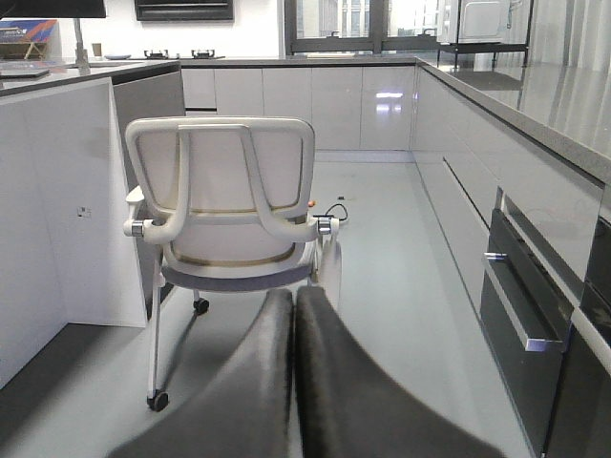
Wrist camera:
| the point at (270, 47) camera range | 161.0 inches |
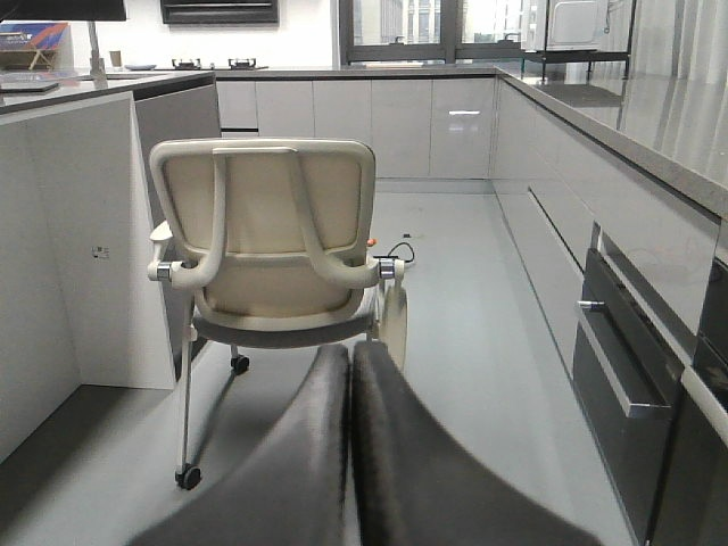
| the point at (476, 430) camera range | 59.8 inches |
